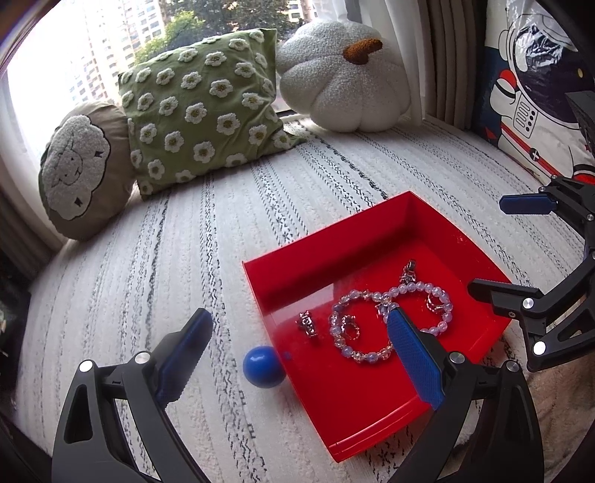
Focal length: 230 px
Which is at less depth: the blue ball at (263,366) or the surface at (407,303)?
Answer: blue ball at (263,366)
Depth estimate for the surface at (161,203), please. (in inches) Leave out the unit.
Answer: 16.7
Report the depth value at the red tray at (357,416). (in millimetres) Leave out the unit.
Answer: 145
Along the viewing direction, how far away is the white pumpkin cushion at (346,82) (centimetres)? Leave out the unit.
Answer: 38.4
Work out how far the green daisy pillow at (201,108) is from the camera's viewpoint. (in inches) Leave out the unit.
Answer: 14.5
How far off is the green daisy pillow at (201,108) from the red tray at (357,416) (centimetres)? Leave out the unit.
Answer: 53.2
